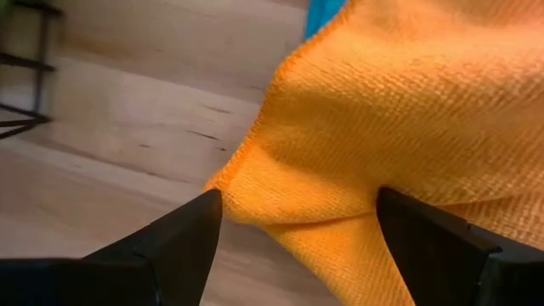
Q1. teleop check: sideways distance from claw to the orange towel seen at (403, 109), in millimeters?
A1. The off-center distance of the orange towel seen at (403, 109) from the gripper centerline is 28 millimeters to the right.

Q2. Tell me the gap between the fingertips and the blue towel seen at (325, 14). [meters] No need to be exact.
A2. Distance from the claw tips to the blue towel seen at (325, 14) is estimated at 0.08 meters.

